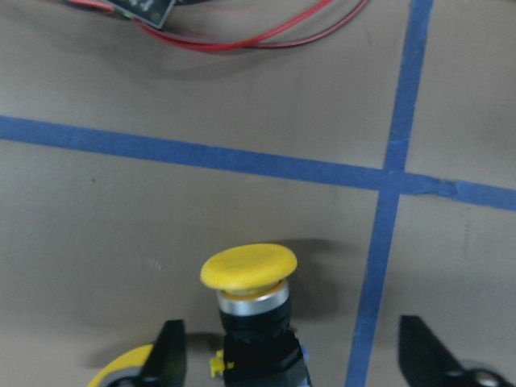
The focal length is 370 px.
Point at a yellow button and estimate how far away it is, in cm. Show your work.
Location: (240, 269)
Endpoints: (201, 277), (296, 259)
Size in pixels = √((296 - 201)² + (277 - 259)²) = 97 px
Physical size ≈ 3.7 cm
Distance from the camera = focal length × physical size / size in pixels = 370 × 3.7 / 97 = 14.1 cm
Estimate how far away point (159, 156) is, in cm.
16.0
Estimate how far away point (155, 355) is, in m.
0.121
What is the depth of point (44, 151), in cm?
15.7
